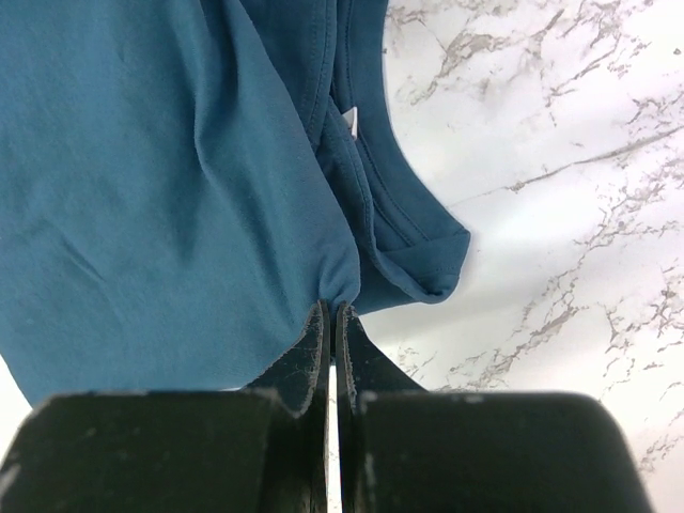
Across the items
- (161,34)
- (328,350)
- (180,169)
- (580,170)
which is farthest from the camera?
(580,170)

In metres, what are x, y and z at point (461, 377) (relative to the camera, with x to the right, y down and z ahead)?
(0.068, 0.067, 0.233)

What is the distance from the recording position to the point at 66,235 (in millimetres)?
194

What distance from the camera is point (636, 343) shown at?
0.22 meters

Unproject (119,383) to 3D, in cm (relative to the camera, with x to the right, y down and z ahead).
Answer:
(-11.9, 6.8, 22.4)

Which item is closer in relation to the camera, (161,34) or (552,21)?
(161,34)

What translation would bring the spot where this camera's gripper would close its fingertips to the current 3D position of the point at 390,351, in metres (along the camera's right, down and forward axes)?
(0.030, 0.032, 0.085)

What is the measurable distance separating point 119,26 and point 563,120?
0.20 metres

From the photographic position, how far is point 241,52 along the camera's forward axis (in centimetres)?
16.5

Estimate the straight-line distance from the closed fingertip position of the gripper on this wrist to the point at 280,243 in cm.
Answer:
4.2

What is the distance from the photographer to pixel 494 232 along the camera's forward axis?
218mm

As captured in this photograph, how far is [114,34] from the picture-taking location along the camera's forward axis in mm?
161

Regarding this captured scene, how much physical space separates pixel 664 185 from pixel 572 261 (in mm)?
57

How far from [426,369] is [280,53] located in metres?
0.18

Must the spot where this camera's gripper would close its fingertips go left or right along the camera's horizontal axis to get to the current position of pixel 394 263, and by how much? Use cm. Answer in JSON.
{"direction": "right", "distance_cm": 3.0}

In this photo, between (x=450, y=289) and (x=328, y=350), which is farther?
(x=450, y=289)

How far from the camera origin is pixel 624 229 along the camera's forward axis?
21.2 cm

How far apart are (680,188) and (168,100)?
244mm

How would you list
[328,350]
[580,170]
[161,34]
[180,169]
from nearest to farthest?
[328,350] < [161,34] < [180,169] < [580,170]

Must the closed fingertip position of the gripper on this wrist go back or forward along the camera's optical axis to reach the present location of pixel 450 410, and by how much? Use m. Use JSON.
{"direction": "back", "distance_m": 0.116}

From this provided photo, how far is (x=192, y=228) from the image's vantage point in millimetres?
199

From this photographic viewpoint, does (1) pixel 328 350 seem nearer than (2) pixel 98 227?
Yes

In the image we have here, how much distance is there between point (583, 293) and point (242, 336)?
179 millimetres

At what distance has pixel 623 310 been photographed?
219mm

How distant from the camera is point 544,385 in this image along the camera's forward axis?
22.9 centimetres

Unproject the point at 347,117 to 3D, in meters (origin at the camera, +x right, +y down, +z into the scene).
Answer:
(0.004, -0.070, 0.208)
